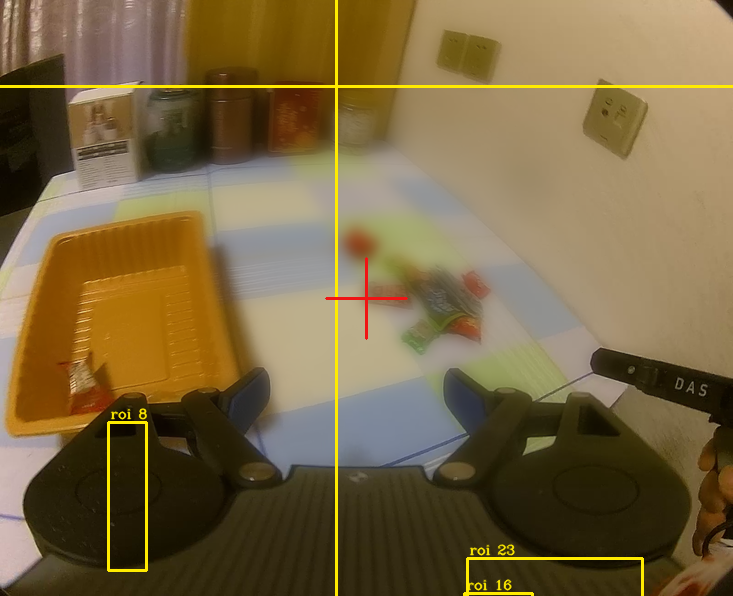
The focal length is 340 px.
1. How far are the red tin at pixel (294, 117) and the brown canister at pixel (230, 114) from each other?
5.3 inches
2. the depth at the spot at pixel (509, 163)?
20.8 inches
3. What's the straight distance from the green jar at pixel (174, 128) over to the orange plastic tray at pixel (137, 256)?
12.5 inches
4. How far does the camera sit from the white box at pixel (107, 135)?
17.7 inches
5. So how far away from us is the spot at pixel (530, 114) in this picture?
18.0 inches
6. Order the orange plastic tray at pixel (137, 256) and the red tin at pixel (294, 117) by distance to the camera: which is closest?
The orange plastic tray
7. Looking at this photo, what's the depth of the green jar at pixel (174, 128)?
20.9 inches
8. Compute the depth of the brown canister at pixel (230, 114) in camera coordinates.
22.6 inches
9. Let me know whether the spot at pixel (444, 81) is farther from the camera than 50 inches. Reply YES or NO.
NO
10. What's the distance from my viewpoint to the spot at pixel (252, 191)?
22.3 inches
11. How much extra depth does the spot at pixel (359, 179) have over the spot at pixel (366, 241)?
7.8 inches
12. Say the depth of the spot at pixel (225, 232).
18.6 inches
